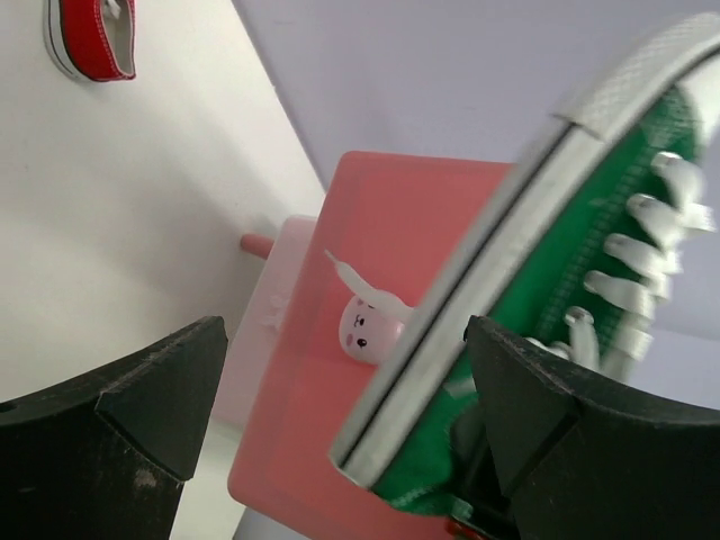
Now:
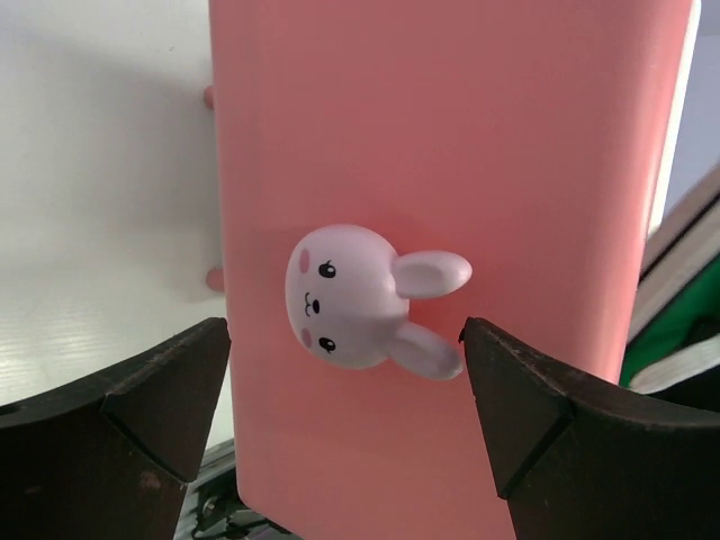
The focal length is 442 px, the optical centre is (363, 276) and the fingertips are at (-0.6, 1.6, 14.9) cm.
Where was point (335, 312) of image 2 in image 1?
[372, 326]
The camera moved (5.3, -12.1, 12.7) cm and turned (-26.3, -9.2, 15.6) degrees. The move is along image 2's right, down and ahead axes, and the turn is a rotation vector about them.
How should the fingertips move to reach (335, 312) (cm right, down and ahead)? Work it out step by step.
In image 1: (372, 326)
Lens distortion: small
Without the rotation = (372, 326) rotated by (26.3, 9.2, -15.6) degrees = (432, 102)
Parallax in y = 102 - 312 = -210 px
Pixels from centre = 102 - 276 = -174 px
Depth = (focal length * move down - pixels from centre * move ahead) / parallax = (442 * (-12.1) - (-174) * 12.7) / (-210) = (-5348.2 - (-2209.8)) / (-210) = -3138.4 / (-210) = 14.9 cm
Right of the camera = (x - centre x) * depth / focal length = (335 - 363) * 14.9 / 442 = -0.9 cm
Down from the camera = (y - centre y) * depth / focal length = (312 - 276) * 14.9 / 442 = 1.2 cm
Offset = (right, down, depth) - fingertips = (-0.9, 1.2, 14.9) - (-0.6, 1.6, 14.9) = (-0.3, -0.4, 0.0) cm
Is that point where the fingertips would close? yes
